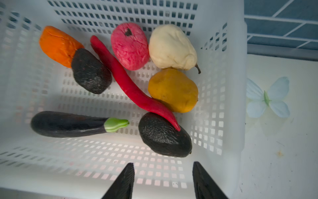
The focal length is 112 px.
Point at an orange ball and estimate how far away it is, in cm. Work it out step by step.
Pixel: (58, 45)
Opposite edges: (51, 58), (66, 33)
Apparent size = sqrt((66 - 51)**2 + (58 - 33)**2) = 29 px
Actual size ~ 4.9 cm
Depth = focal length * actual size / apparent size = 112 * 4.9 / 29 = 18.9 cm
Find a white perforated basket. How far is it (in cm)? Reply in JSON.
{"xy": [223, 86], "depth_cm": 15.2}
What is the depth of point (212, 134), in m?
0.16
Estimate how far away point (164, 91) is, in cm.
17.9
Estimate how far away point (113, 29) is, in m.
0.22
